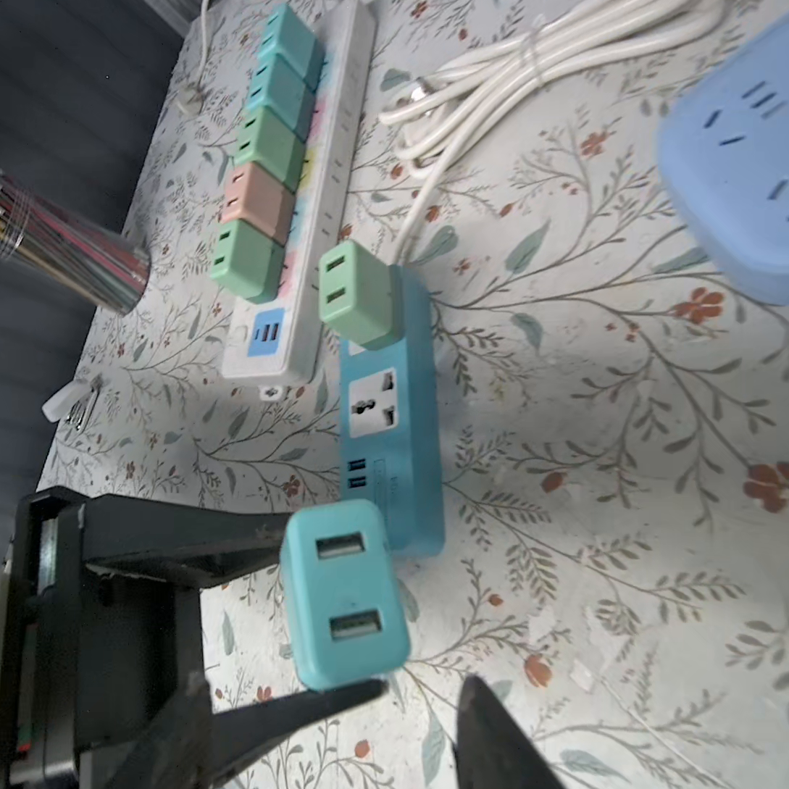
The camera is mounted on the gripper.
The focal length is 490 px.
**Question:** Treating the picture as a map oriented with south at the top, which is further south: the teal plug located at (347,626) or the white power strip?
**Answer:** the white power strip

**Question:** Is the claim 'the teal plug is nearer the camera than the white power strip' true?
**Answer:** yes

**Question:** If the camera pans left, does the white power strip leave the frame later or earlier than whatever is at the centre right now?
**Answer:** later

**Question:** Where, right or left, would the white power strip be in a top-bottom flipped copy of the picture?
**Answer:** left

